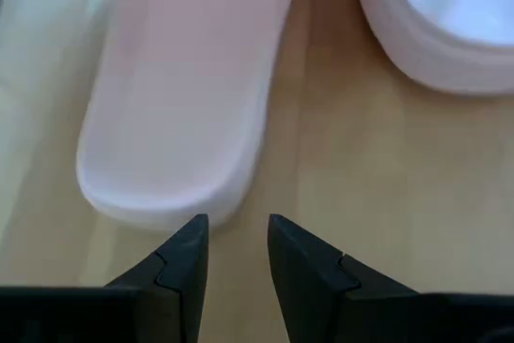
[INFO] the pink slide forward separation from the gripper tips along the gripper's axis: 63 mm
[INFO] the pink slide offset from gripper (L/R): left by 27 mm
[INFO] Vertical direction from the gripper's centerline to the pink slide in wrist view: up
